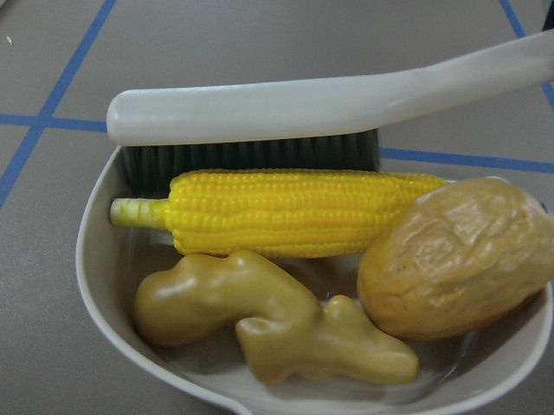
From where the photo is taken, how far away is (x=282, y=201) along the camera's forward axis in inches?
7.66

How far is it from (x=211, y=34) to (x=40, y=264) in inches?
9.48

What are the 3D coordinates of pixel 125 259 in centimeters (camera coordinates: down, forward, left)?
(2.7, 22.0, 8.3)

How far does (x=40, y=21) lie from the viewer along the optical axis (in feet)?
1.17

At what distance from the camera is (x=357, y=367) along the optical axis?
177 millimetres

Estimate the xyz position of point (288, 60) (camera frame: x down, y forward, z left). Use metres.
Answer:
(-0.127, 0.342, -0.010)

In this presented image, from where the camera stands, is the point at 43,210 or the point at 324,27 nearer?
the point at 43,210

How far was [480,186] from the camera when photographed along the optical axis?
176 mm

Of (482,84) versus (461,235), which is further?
(482,84)

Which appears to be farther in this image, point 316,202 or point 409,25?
point 409,25

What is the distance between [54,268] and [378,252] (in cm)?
17.7

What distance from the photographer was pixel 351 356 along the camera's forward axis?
0.18 metres

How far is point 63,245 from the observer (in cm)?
23.4

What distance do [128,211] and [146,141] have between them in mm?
36

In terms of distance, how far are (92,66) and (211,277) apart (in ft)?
0.78

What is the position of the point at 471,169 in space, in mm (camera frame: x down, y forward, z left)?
(-29, 286, -137)

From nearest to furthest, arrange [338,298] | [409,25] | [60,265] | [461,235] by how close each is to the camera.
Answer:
[461,235]
[338,298]
[60,265]
[409,25]

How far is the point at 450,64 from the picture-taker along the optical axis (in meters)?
0.21

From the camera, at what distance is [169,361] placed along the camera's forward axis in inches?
7.81

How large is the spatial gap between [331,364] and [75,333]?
0.13 metres

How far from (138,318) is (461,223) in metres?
0.15

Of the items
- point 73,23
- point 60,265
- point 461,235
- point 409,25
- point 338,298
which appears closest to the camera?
point 461,235

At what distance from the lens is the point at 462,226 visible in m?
0.17
